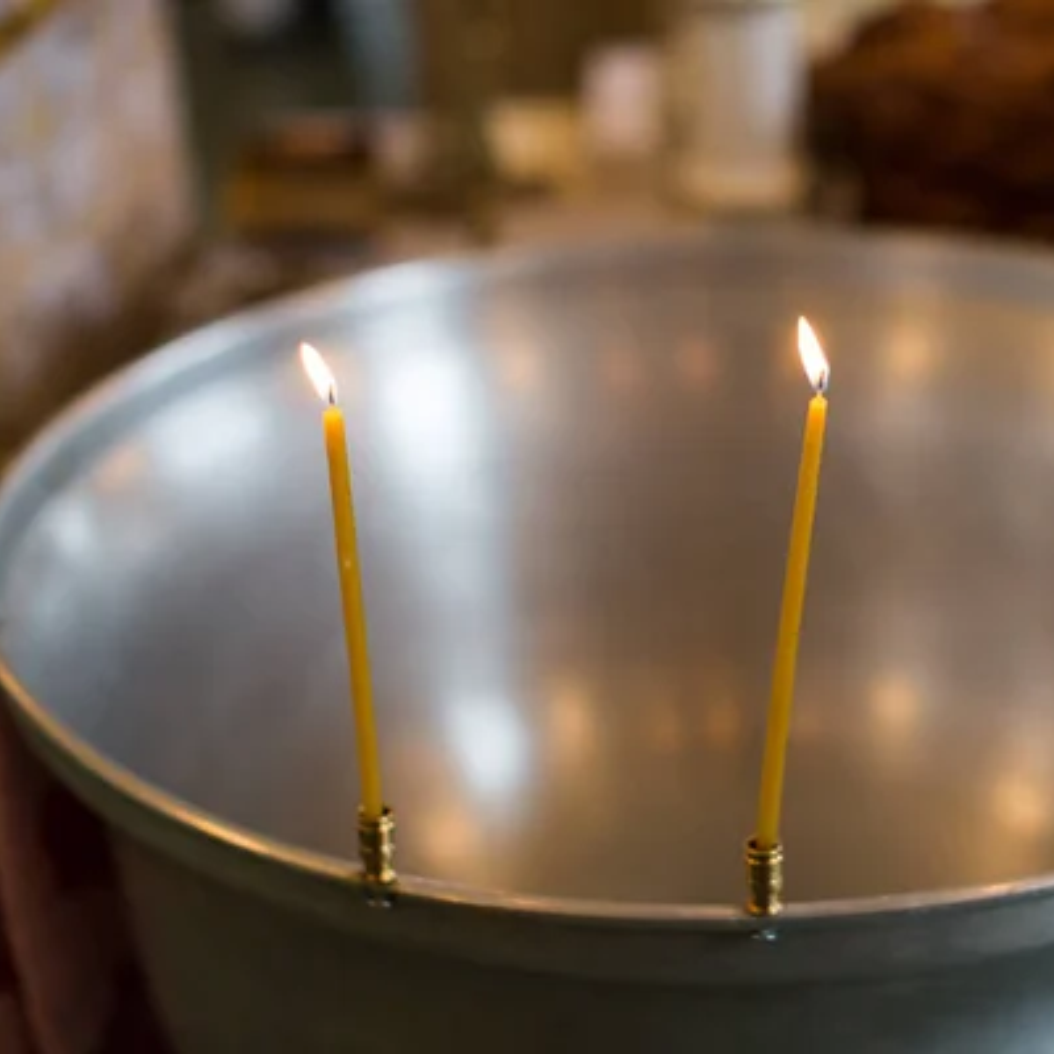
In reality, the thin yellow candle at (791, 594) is 0.5 centimetres wide.
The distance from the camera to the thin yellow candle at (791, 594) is 93.3 centimetres.
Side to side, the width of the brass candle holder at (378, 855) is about 1.1 centimetres.
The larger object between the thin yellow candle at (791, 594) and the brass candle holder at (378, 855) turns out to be the thin yellow candle.
